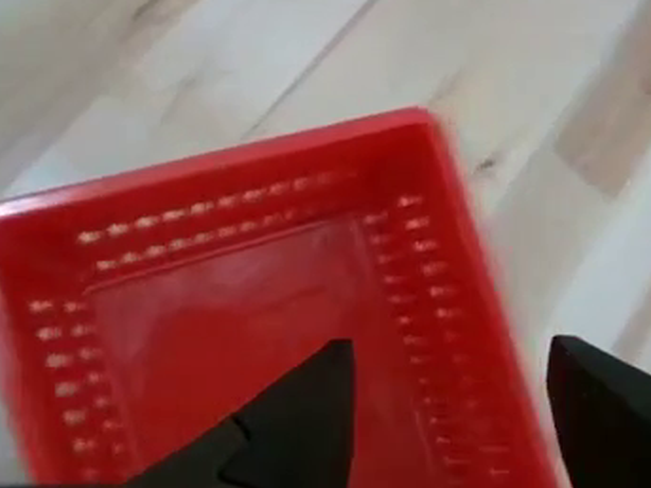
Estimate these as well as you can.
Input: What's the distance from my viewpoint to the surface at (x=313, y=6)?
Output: about 9.3 in
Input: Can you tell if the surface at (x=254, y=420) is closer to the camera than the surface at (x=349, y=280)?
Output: yep
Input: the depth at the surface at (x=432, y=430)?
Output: about 8.3 in
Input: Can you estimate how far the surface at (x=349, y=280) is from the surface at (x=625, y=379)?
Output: about 5.5 in
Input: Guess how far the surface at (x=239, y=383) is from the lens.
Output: about 8.0 in
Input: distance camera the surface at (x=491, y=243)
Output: about 9.4 in
